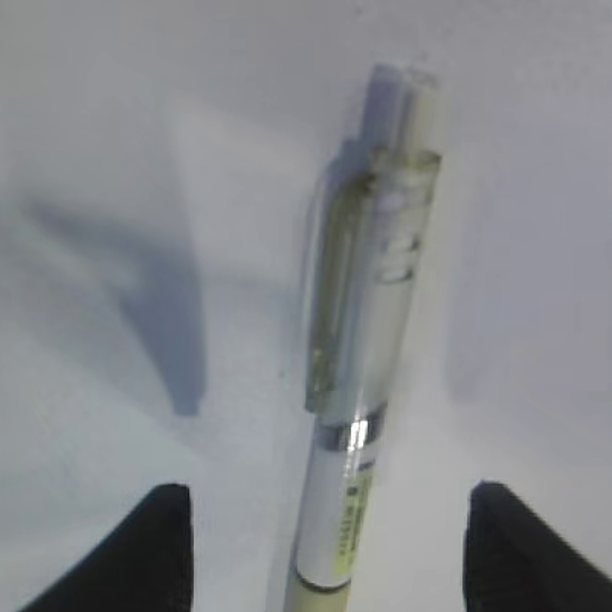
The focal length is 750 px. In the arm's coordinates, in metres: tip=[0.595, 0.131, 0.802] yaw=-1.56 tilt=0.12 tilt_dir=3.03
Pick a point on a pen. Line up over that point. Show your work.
Pen: pixel (380, 206)
Where the gripper would land: (329, 481)
Error right in the picture ~ 0.007 m
Error up in the picture ~ 0.050 m
Picture right, in the arm's axes = (cos(yaw), sin(yaw)) = (cos(-1.56), sin(-1.56)) = (0.011, -1.000)
Picture up, in the arm's axes = (-sin(yaw), cos(yaw)) = (1.000, 0.011)
Move = error right * picture right + error up * picture up = 0.007 * (0.011, -1.000) + 0.050 * (1.000, 0.011) = (0.050, -0.006) m
New position = tip + move = (0.595, 0.131) + (0.050, -0.006) = (0.645, 0.125) m
Length of the move = sqrt(0.050**2 + (-0.006)**2) = 0.050 m
Already lined up (within 0.02 m)? 0.050 >= 0.02, so no
